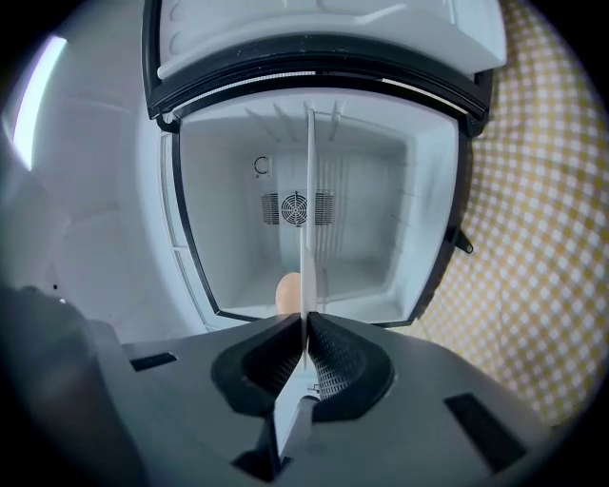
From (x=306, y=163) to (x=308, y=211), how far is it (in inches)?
7.55

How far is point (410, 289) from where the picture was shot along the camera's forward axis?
0.244 meters

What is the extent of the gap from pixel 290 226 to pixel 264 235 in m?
0.088

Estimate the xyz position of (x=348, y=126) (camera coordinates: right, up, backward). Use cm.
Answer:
(7.7, 20.6, -20.8)

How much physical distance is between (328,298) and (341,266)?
139 millimetres

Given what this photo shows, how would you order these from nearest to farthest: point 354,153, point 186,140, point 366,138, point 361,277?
point 186,140 < point 366,138 < point 354,153 < point 361,277

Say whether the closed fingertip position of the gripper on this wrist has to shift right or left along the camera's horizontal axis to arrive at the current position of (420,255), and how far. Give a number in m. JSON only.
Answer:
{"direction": "right", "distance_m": 0.219}

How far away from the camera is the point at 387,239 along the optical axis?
35.4cm

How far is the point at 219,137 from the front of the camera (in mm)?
211

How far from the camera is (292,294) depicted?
0.479ft

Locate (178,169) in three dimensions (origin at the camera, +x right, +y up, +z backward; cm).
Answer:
(-19.9, 11.5, -16.7)

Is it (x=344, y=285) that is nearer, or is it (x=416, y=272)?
(x=416, y=272)

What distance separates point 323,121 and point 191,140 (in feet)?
0.704

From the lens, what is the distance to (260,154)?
1.095ft

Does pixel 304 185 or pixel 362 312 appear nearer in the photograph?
pixel 362 312

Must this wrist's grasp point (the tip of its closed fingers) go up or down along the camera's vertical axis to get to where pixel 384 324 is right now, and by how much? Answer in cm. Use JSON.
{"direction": "down", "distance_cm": 11.9}

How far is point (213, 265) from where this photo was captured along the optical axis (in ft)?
0.847

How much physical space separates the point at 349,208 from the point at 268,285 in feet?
0.966

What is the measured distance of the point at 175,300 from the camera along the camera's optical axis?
1.423 meters

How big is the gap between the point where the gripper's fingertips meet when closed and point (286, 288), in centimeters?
4.6

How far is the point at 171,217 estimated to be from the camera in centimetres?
105.0

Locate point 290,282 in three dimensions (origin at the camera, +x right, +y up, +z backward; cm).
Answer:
(-1.6, -4.2, -15.2)

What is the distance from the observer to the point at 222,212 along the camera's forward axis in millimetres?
274

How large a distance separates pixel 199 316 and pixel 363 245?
79.53 inches

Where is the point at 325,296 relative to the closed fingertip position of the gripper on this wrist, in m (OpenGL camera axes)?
(0.055, -0.071, -0.214)

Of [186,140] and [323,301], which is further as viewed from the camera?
[323,301]

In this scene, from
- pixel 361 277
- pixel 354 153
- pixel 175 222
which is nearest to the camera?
pixel 354 153
